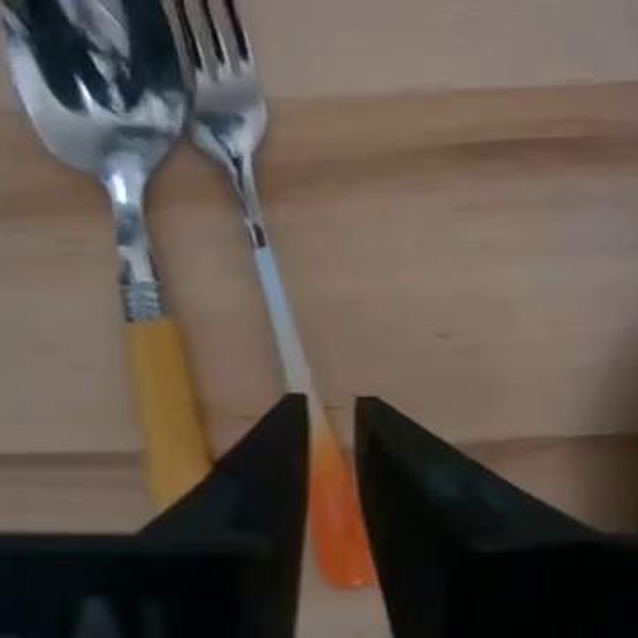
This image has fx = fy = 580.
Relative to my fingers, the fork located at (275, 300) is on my left.
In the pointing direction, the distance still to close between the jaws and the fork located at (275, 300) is 4.3 cm.
